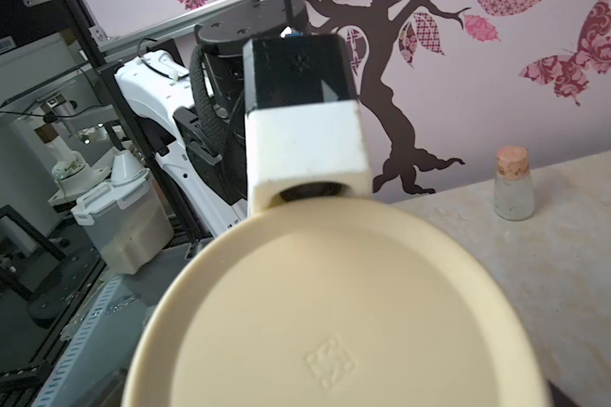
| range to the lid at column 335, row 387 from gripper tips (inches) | 1.2 |
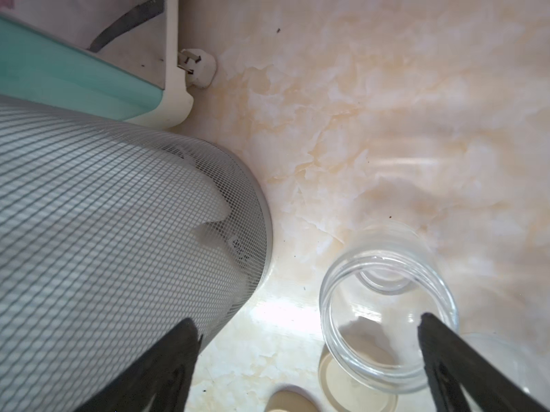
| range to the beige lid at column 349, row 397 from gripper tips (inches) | 8.4 |
